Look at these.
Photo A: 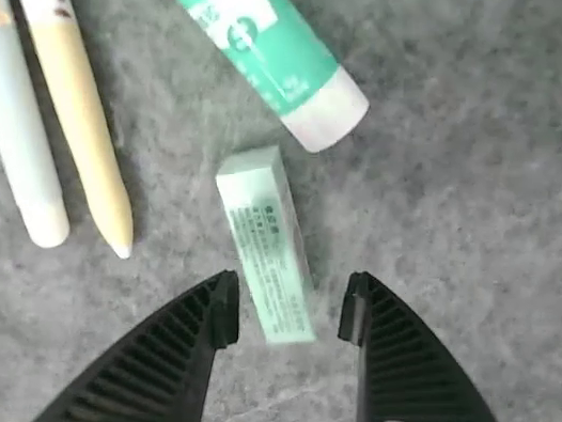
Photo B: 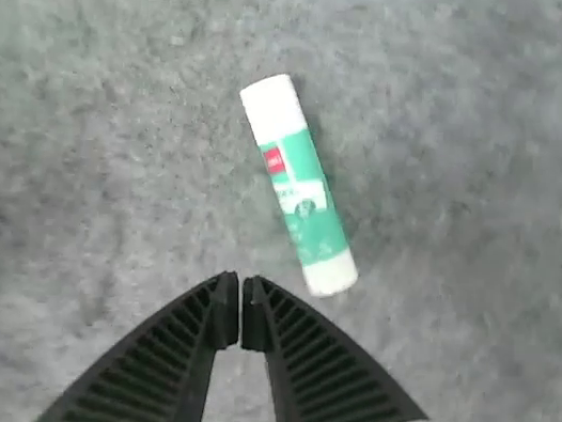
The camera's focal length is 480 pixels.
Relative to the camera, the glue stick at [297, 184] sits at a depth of 17.4 centimeters.
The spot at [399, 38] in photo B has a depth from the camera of 19.1 centimeters.
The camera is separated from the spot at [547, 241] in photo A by 15.0 centimeters.
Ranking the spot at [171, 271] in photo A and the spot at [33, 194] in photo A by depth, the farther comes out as the spot at [171, 271] in photo A.
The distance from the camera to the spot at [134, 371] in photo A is 9.4 centimeters.
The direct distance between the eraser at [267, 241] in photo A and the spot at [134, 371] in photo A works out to 5.6 centimeters.
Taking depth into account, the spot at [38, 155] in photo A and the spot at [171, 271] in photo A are 5.3 centimeters apart.
